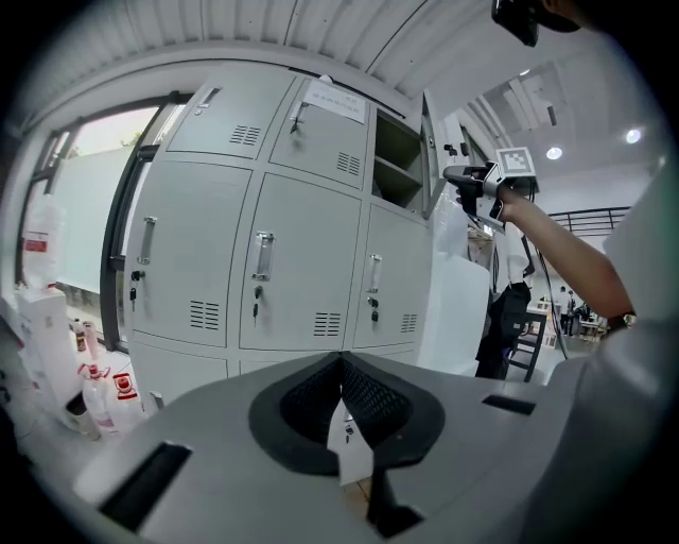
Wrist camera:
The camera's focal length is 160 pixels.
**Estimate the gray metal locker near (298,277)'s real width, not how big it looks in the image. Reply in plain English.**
Side to side, the width of the gray metal locker near (298,277) is about 9.9 inches.

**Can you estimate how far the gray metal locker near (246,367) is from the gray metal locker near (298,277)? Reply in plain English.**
The distance separating the gray metal locker near (298,277) and the gray metal locker near (246,367) is roughly 10.0 inches.

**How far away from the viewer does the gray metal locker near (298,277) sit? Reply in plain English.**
The distance from the camera to the gray metal locker near (298,277) is 14.6 inches.

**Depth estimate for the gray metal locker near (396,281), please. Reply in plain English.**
The gray metal locker near (396,281) is at a depth of 18.9 inches.

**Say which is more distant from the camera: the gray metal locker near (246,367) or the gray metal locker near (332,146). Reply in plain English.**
Ranking the gray metal locker near (246,367) and the gray metal locker near (332,146) by depth, the farther comes out as the gray metal locker near (332,146).

